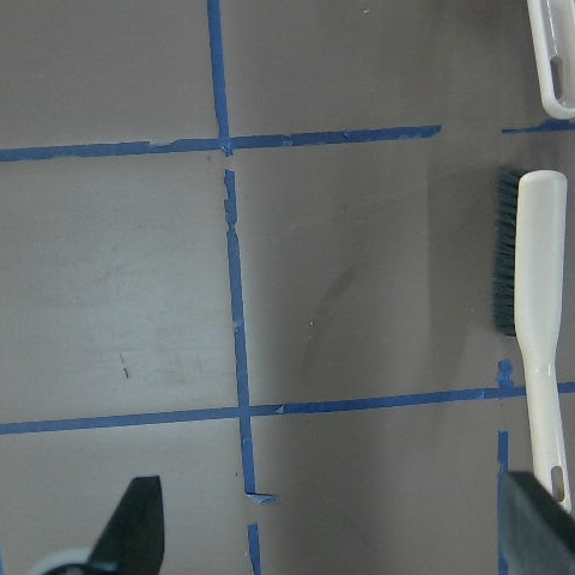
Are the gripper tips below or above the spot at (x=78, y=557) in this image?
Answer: above
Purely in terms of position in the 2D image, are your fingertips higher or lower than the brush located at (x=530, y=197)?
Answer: lower
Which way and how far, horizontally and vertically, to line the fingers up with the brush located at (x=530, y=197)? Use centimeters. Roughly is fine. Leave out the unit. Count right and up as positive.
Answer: (18, 10)
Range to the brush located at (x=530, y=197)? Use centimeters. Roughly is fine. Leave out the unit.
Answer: 44
